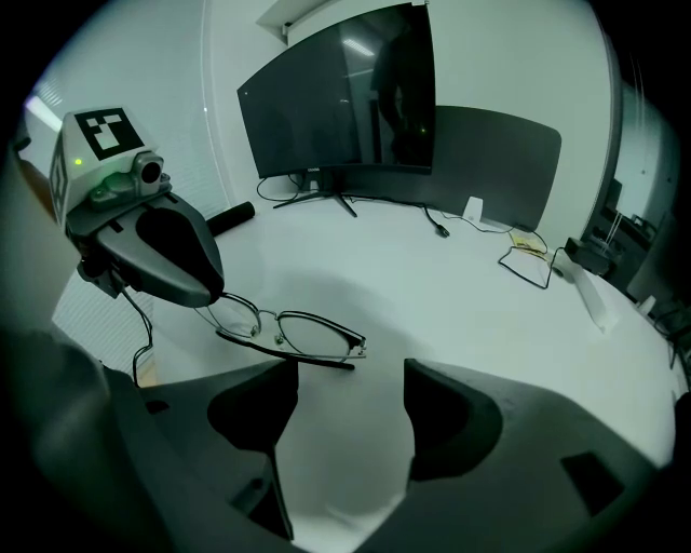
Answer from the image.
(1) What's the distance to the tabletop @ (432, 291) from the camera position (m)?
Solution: Roughly 0.181 metres
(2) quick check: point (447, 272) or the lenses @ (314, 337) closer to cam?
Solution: The lenses @ (314, 337)
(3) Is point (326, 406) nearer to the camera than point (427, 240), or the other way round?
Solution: Point (326, 406)
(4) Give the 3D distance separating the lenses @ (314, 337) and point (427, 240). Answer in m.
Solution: Roughly 0.246 metres
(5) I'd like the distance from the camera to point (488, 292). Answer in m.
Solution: Roughly 0.168 metres
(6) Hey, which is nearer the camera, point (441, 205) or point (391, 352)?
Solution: Point (391, 352)
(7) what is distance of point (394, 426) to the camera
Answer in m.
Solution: Roughly 0.088 metres
